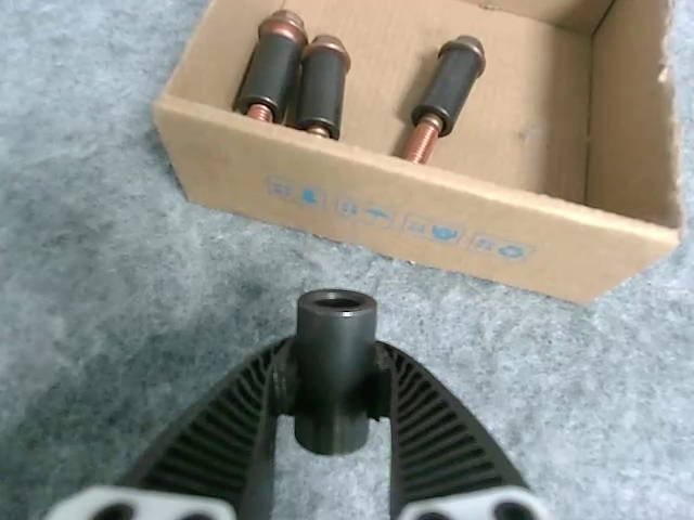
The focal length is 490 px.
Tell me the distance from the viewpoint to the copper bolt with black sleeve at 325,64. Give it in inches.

7.6

